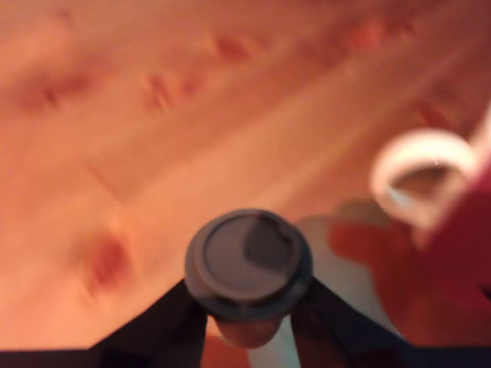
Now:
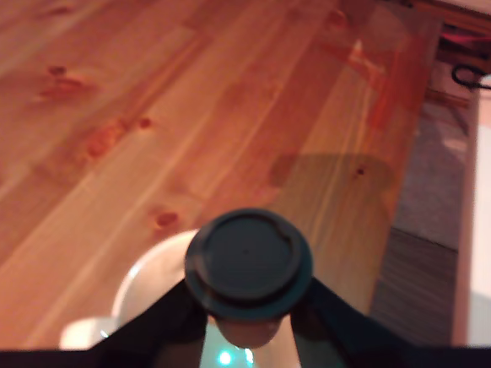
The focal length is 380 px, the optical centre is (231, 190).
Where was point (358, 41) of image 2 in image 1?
out of view
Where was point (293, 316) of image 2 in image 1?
on the gripper
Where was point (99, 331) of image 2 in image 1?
[455, 145]
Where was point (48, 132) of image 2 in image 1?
[312, 16]
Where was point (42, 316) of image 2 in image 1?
[307, 162]
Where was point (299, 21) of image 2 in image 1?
out of view
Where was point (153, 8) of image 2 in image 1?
out of view
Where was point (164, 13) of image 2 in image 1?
out of view
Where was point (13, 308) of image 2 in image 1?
[281, 148]
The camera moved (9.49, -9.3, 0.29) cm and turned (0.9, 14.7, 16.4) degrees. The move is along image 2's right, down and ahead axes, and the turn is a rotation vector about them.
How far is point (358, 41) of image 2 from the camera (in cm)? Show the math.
Match in image 1: out of view, so can't triangulate
Depth ≈ 44.1 cm
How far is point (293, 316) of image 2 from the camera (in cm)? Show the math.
Match in image 1: it moves with the camera, so can't triangulate
Depth ≈ 11.3 cm
